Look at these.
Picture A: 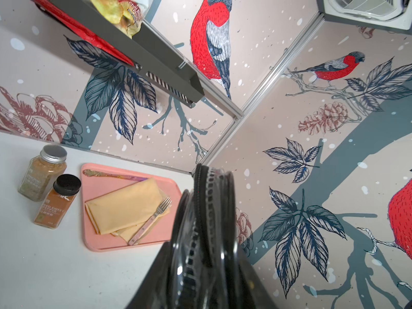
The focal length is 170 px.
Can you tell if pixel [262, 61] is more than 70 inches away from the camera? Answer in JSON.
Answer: {"answer": false}
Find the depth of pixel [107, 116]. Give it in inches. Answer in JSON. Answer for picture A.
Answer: {"answer_in": 23.2}
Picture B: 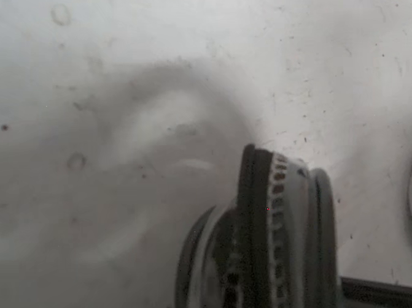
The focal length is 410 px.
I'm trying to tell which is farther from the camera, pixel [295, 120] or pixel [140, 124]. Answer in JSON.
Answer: {"answer": "pixel [295, 120]"}
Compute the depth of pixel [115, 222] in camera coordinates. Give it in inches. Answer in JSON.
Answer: {"answer_in": 3.9}
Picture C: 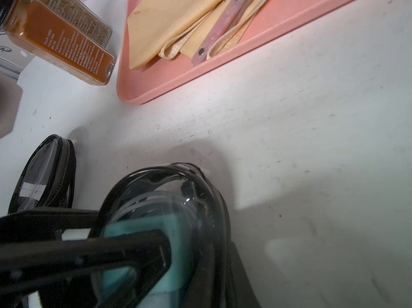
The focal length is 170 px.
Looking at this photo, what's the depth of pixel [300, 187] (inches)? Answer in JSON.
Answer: {"answer_in": 3.6}
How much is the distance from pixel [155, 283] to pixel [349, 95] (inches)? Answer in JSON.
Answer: {"answer_in": 5.1}
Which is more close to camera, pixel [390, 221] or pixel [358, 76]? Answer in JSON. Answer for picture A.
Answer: {"answer": "pixel [390, 221]"}
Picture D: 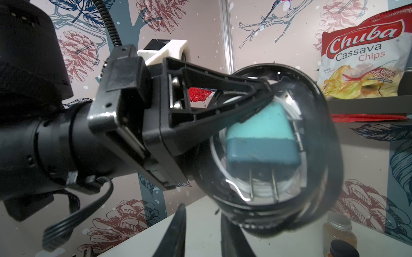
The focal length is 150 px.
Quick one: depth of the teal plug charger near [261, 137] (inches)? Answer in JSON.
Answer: {"answer_in": 3.6}
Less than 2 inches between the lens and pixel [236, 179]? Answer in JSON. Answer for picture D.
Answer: {"answer": false}
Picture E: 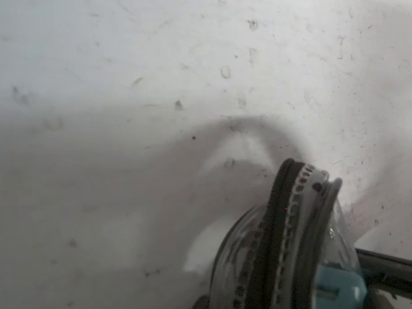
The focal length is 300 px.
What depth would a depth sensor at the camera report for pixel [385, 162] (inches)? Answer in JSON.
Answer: {"answer_in": 5.8}
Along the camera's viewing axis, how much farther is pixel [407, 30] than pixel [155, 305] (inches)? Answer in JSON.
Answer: {"answer_in": 2.4}
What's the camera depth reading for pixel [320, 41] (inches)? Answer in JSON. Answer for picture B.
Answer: {"answer_in": 5.6}
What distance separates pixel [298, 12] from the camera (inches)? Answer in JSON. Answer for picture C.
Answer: {"answer_in": 4.3}
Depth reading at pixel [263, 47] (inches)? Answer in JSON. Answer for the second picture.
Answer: {"answer_in": 4.9}
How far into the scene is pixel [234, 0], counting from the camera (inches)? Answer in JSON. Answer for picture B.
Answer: {"answer_in": 4.6}
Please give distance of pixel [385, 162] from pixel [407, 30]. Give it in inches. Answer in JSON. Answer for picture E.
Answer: {"answer_in": 3.2}
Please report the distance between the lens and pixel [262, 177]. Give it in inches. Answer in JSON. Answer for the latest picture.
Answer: {"answer_in": 4.4}
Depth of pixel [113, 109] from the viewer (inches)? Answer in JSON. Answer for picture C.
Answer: {"answer_in": 8.6}
